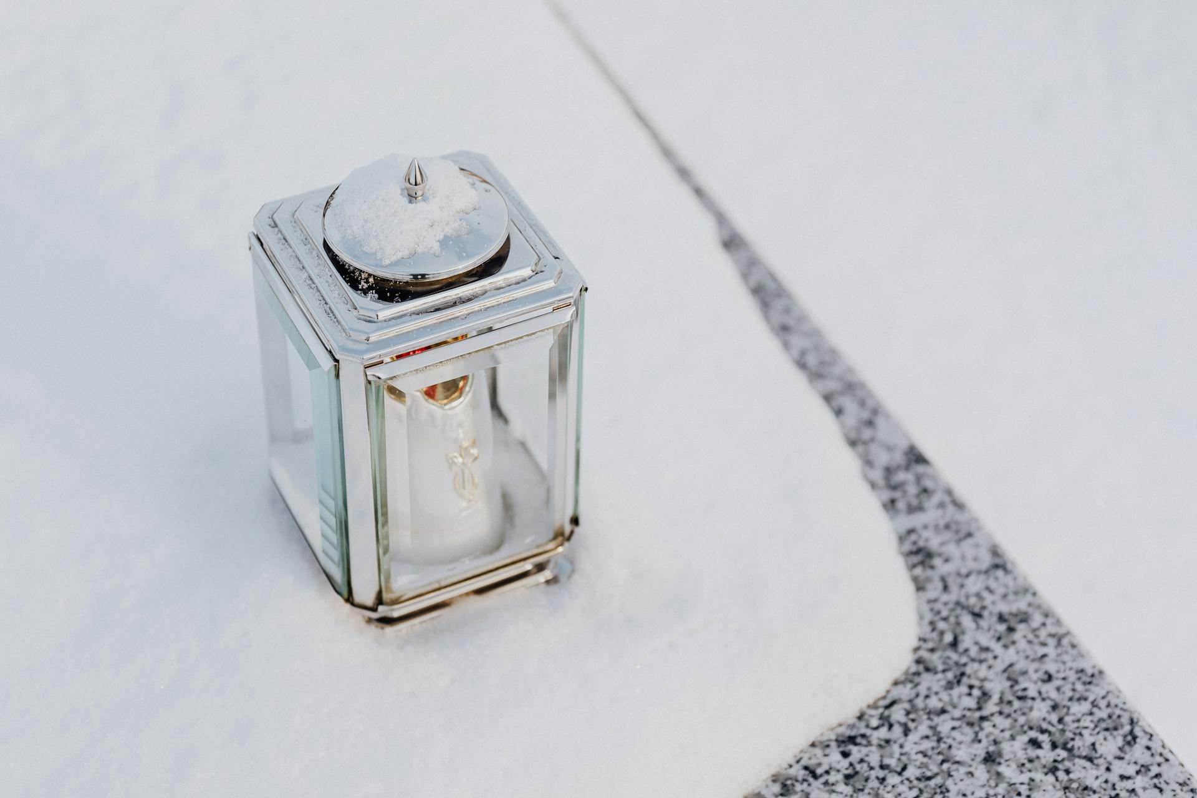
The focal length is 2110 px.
Depth to the chrome metal frame, please.
[A] 1.1m
[B] 0.3m
[C] 0.6m
[D] 0.2m
[A] 1.1m
Does the gap between the lens and the glass lantern at (421, 382) exceed 1.9m?
[A] No
[B] Yes
[A] No
For this image, is the camera closer to the beveled glass panel at (304, 431) or not, when compared with pixel (23, 106)?
[A] Yes
[B] No
[A] Yes
Check which of the polished metal lid and pixel (872, 656) is farther from the camera.
[A] pixel (872, 656)
[B] the polished metal lid
[A] pixel (872, 656)
Between the glass lantern at (421, 382) and the lantern glass pane at (468, 463), how far is it?
[A] 0.1m
[B] 0.2m
[A] 0.1m
What's the range from the camera to the candle inside lantern at (448, 472)?
[A] 0.9m
[B] 1.3m
[B] 1.3m
What is the depth value of the lantern glass pane at (468, 463)?
[A] 1.3m
[B] 2.2m
[A] 1.3m
Now find how far the candle inside lantern at (448, 472) is from the beveled glass panel at (304, 431).
[A] 0.2m
[B] 1.0m
[C] 0.1m
[D] 0.5m
[C] 0.1m
